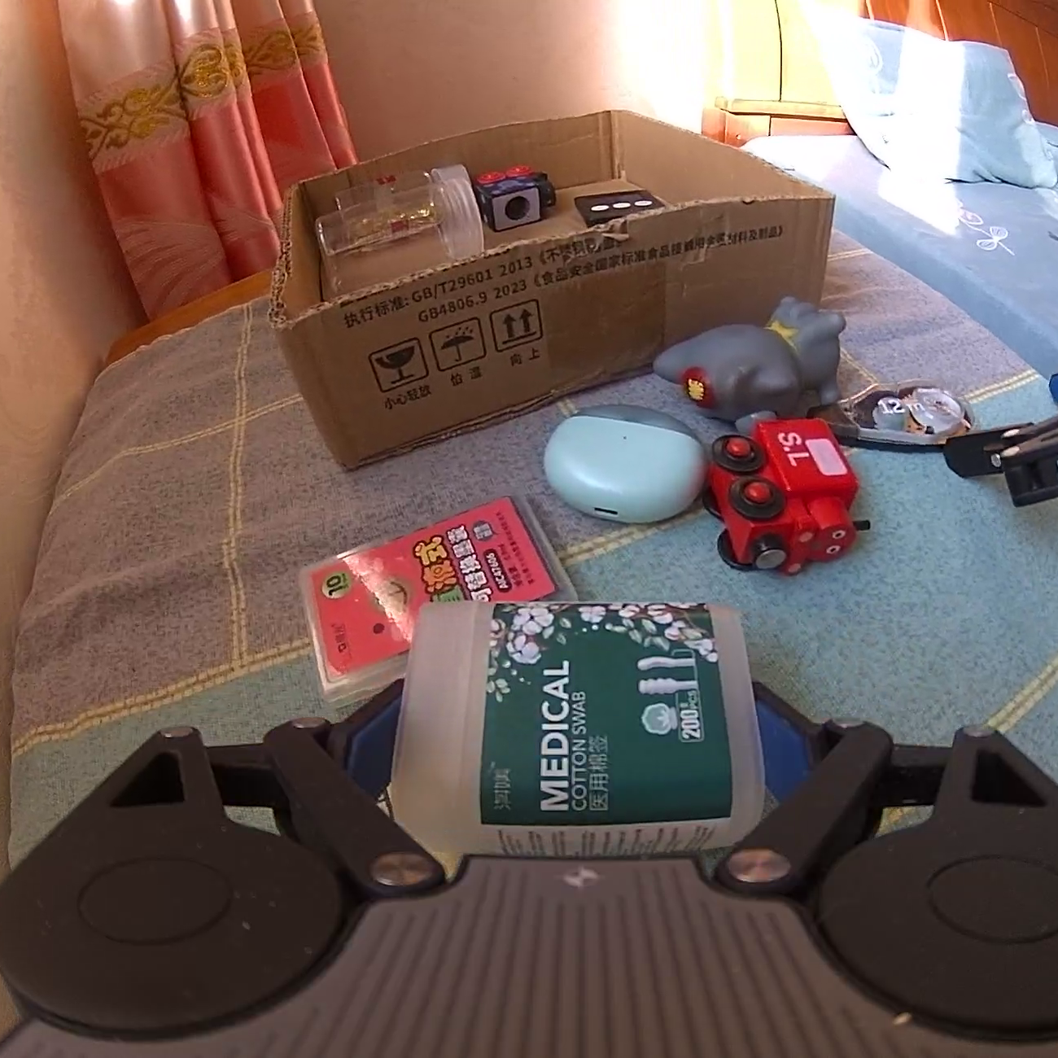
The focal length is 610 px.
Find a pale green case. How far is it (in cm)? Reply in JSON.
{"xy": [624, 473], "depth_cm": 21.1}
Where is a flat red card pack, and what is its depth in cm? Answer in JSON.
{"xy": [433, 583], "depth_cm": 19.9}
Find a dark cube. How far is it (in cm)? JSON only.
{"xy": [514, 200], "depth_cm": 35.1}
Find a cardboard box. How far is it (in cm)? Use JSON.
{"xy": [506, 343], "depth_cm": 23.3}
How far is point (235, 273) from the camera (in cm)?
46.4
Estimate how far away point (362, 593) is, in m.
0.198
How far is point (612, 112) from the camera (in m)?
0.385
